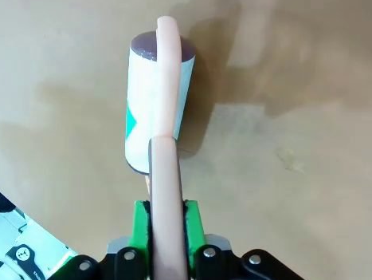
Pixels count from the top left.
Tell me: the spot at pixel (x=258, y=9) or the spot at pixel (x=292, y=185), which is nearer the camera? Closer: the spot at pixel (x=258, y=9)
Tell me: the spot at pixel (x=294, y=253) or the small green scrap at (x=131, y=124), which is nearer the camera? Closer: the small green scrap at (x=131, y=124)
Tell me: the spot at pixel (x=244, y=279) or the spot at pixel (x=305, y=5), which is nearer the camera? Closer: the spot at pixel (x=244, y=279)
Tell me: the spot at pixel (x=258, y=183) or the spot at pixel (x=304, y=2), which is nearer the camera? Closer: the spot at pixel (x=304, y=2)
